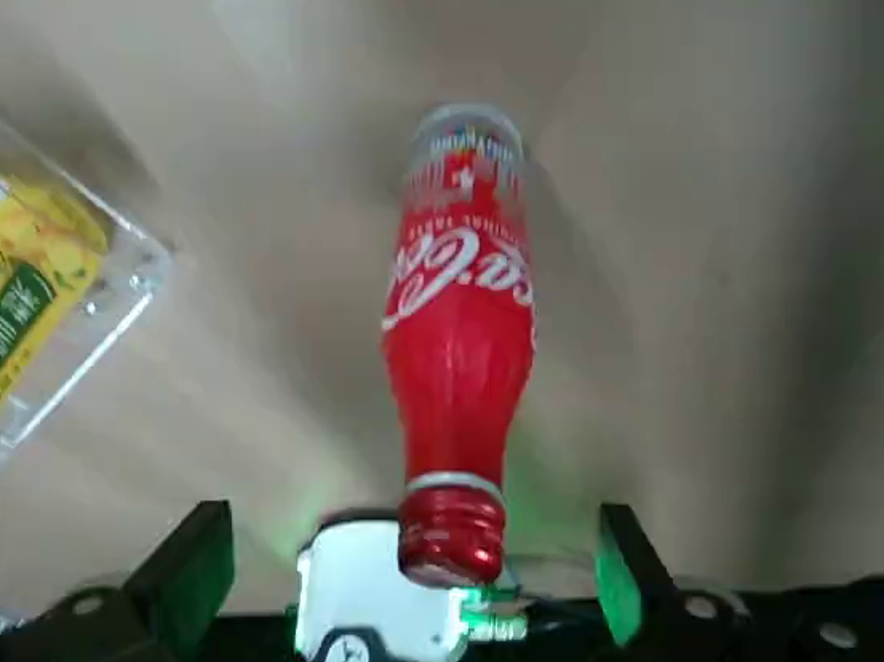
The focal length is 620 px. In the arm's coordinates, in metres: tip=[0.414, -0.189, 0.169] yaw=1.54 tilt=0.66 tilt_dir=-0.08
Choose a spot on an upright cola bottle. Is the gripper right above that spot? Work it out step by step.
Upright cola bottle: pixel (459, 376)
Where the gripper would land: (423, 463)
Offset right in the picture ~ 0.009 m
Offset up in the picture ~ 0.004 m
Picture right, in the arm's axes = (cos(yaw), sin(yaw)) = (cos(1.54), sin(1.54)) = (0.031, 1.000)
Picture up, in the arm's axes = (-sin(yaw), cos(yaw)) = (-1.000, 0.031)
Move = offset right * picture right + offset up * picture up = 0.009 * (0.031, 1.000) + 0.004 * (-1.000, 0.031) = (-0.004, 0.009) m
Goal = tip + move = (0.414, -0.189) + (-0.004, 0.009) = (0.410, -0.180) m
Length of the move = sqrt((-0.004)**2 + 0.009**2) = 0.010 m
Lined up (within 0.02 m)? 0.010 < 0.02, so yes
